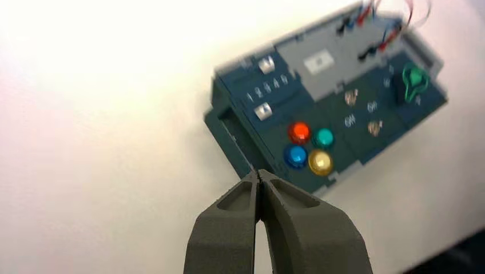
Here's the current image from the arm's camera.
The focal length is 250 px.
Operator: Tell me how wide the blue button near (296, 154) is. (in centimetres)
Robot: 2.6
Operator: How far into the scene is the blue button near (296, 154), counting from the camera, in centimetres?
Robot: 31.5
